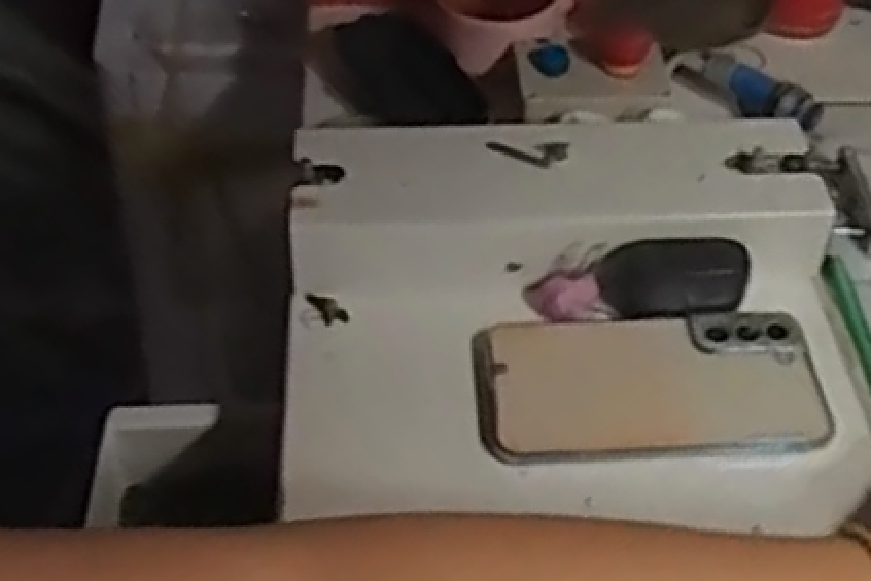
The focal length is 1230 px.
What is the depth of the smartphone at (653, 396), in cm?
54.4
